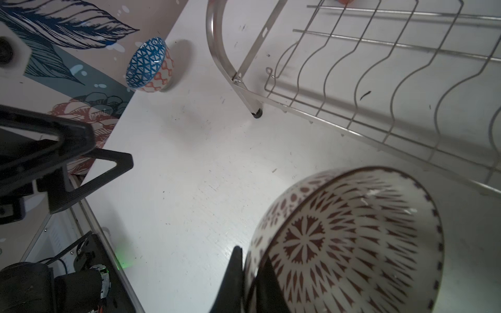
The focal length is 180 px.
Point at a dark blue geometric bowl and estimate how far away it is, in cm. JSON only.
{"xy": [145, 64], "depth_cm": 40.9}
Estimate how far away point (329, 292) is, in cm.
12.1
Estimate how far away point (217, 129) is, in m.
0.31
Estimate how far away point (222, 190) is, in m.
0.28
